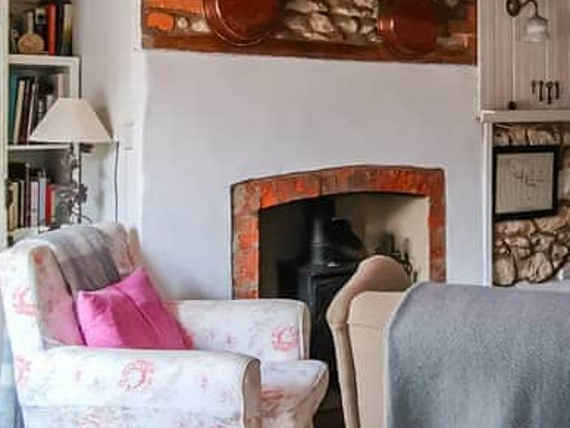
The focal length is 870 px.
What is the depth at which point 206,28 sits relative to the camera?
370 cm

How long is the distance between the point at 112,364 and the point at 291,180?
1519mm

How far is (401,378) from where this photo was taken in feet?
4.35

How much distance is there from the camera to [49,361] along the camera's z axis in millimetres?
2738

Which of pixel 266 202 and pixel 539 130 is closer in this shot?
pixel 266 202

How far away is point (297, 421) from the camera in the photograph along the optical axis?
2.84 meters

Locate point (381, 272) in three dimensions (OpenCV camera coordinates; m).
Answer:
(0.17, 0.10, 1.56)

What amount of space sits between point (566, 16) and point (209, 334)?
2.95 meters

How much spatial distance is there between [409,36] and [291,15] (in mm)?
625

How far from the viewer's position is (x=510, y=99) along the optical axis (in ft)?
15.4

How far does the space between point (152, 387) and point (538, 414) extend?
156cm

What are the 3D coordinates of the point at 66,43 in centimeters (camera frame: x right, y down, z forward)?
(-101, -80, 415)

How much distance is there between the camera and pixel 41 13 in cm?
413

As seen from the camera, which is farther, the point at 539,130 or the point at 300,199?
the point at 539,130

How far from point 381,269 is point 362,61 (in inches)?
106

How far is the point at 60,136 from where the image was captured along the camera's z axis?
360 centimetres

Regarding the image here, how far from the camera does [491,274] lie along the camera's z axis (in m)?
4.67

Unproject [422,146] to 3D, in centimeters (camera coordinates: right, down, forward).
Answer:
(70, -34, 435)

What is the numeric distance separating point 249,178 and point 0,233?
3.43 ft

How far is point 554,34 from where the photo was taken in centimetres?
485

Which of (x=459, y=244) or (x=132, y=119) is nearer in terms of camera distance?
(x=132, y=119)
